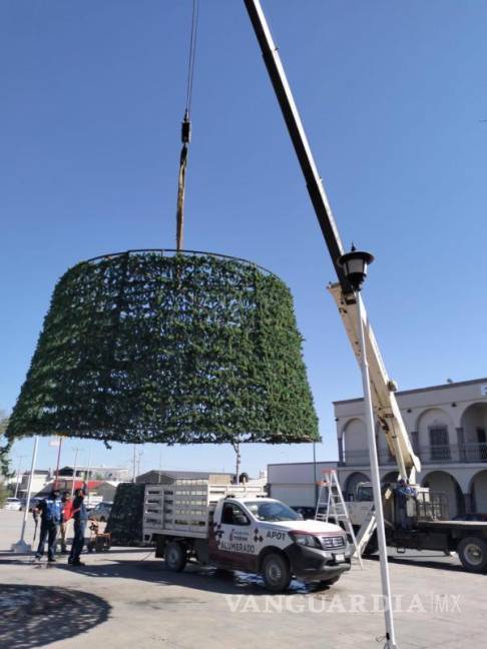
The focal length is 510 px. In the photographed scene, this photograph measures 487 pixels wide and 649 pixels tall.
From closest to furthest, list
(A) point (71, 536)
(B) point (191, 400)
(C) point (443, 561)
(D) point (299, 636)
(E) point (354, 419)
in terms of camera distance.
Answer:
(D) point (299, 636) → (B) point (191, 400) → (C) point (443, 561) → (A) point (71, 536) → (E) point (354, 419)

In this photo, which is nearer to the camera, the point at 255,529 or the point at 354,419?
the point at 255,529

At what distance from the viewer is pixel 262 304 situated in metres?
12.4

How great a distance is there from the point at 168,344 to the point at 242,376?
1809 millimetres

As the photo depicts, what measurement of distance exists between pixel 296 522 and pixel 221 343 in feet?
14.1

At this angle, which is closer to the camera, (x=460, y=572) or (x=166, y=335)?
(x=166, y=335)

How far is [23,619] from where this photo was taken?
762 centimetres

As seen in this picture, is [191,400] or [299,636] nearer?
[299,636]

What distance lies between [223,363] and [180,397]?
1.20 meters

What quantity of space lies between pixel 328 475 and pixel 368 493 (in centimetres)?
380

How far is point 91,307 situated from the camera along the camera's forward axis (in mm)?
12289

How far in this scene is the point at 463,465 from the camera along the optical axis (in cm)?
3350

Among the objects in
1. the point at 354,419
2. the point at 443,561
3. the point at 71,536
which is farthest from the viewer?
the point at 354,419

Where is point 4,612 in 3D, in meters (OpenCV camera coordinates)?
(-3.80, 4.58, 8.07)

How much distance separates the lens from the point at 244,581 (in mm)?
11695

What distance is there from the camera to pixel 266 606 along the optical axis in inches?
355

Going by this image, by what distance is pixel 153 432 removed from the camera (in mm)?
11297

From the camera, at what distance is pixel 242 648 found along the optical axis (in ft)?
21.4

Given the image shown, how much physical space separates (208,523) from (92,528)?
639 cm

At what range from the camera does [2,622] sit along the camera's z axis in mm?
7438

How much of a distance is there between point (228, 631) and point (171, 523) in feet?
20.9

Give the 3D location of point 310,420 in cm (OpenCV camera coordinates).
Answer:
(176, 253, 1343)

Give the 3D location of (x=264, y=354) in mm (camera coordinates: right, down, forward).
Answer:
(481, 692, 11891)
